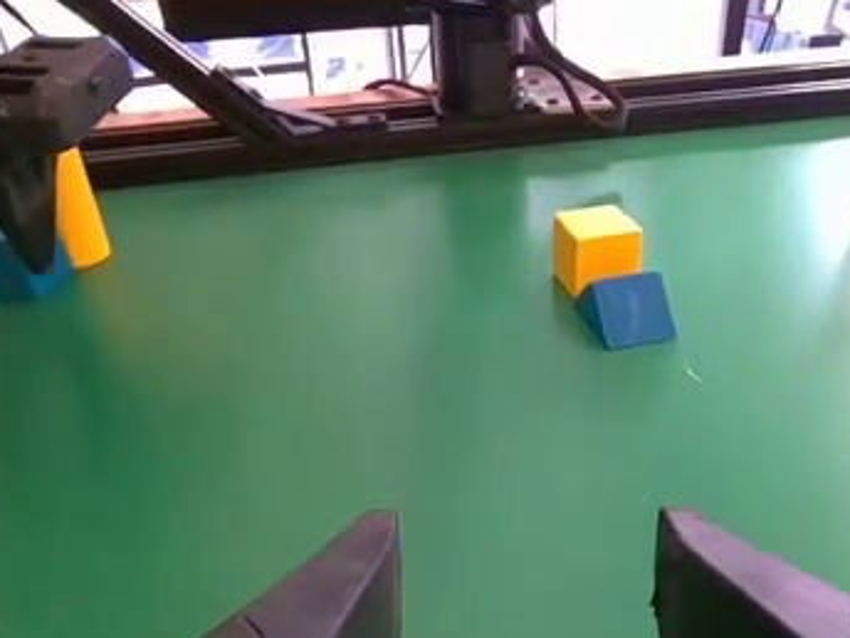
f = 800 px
Operator: Is the statement 'the blue block @ column 21, row 265 is to the right of the gripper, as the camera sees it' true or false?
Robot: false
Operator: Which side of the upright cylinder @ column 80, row 206 do I put my fingers on to slide it closer to the gripper, right or left, in the camera view?
Robot: left
Operator: Which side should I shove the blue block @ column 21, row 265 from, right or left, so it slides out of the frame across the more distant side edge?
Robot: left
